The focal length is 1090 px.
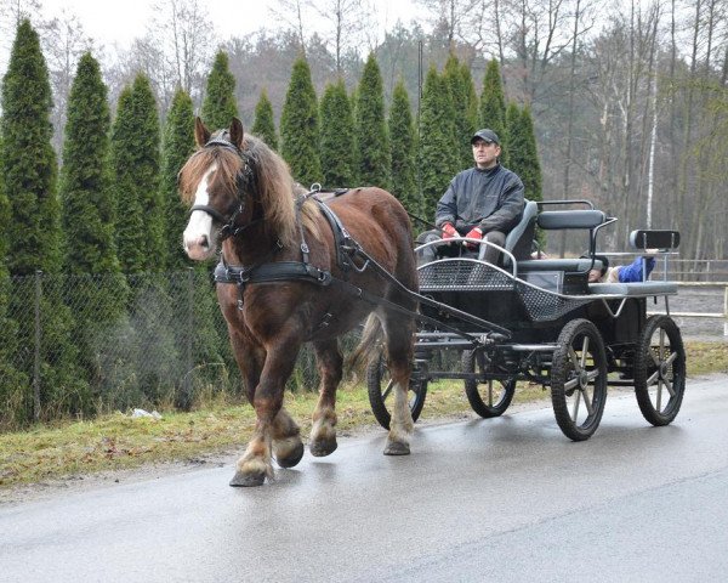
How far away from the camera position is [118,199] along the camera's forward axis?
1266cm

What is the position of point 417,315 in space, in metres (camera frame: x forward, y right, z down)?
(7.80, 0.39, 0.17)

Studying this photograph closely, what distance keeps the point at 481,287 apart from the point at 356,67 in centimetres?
3022

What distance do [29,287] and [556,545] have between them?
7.29 meters

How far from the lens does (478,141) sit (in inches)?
353

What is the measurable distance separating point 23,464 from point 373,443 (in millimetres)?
2444

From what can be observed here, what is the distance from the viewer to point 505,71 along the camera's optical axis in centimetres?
3853

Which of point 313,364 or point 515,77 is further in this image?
point 515,77

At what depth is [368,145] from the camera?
15.9 metres

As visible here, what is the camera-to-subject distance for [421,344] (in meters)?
8.20

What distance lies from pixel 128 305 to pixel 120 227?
1022 mm

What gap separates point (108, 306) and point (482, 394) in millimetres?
4122

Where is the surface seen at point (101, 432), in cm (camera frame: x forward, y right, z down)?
(858, -206, 111)

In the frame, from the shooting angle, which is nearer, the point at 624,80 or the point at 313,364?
the point at 313,364

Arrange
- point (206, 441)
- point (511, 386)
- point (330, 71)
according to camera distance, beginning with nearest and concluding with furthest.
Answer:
point (206, 441)
point (511, 386)
point (330, 71)

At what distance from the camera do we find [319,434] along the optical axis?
723 centimetres

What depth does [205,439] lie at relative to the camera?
8.16 metres

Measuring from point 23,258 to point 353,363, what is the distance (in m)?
4.51

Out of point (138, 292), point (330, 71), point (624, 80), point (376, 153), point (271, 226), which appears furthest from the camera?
point (624, 80)

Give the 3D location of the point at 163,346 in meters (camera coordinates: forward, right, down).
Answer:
(12.16, -2.24, 0.61)

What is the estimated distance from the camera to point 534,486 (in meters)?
6.28

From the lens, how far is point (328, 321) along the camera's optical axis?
6.88 meters

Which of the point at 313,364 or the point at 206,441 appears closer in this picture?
the point at 206,441
